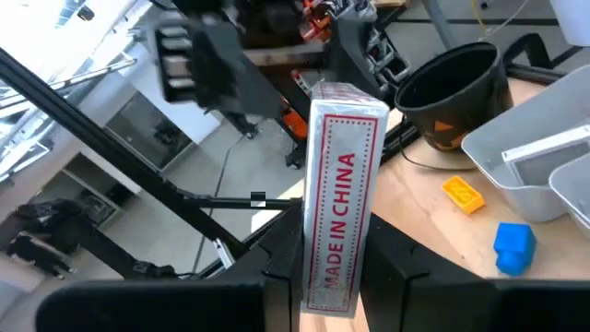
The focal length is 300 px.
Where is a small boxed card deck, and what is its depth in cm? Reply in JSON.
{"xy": [334, 193], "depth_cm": 7.8}
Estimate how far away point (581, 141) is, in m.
0.34
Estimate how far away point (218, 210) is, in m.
3.38
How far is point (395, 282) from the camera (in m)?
0.06
